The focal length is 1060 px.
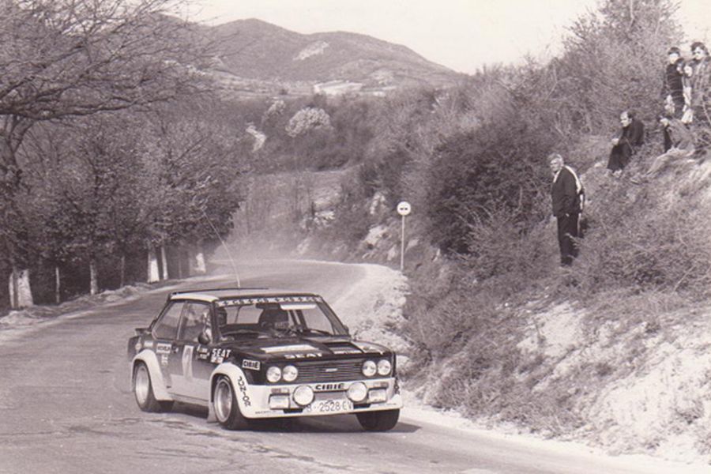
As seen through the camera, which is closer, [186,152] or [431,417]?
[431,417]

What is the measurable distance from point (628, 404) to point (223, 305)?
4.87 meters

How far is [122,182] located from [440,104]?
21.6 metres

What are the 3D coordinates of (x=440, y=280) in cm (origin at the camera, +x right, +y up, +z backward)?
(200, -102, -2500)

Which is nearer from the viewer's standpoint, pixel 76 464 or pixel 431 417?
pixel 76 464

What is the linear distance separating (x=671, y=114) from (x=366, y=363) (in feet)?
34.3

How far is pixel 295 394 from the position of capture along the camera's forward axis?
11289mm

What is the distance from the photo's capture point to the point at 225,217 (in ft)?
222

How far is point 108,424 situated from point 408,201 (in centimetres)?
5052

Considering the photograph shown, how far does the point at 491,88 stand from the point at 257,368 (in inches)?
1478

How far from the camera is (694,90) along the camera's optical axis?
66.1ft

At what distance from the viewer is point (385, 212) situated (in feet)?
239

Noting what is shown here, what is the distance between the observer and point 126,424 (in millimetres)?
12320

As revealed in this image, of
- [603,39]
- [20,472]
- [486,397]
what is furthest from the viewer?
[603,39]

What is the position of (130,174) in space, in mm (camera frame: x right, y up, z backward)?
(-10560, 2951, -49812)

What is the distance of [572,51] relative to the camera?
32.0 metres

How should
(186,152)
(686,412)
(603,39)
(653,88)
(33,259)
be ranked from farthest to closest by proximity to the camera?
(186,152)
(33,259)
(603,39)
(653,88)
(686,412)

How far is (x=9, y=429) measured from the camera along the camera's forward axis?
38.5ft

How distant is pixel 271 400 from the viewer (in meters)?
11.2

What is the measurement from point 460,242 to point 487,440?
14.5 m

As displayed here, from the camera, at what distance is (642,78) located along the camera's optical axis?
2338cm

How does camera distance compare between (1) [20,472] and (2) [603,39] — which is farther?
(2) [603,39]

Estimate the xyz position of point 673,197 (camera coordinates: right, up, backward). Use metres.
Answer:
(5.46, 0.68, -18.20)
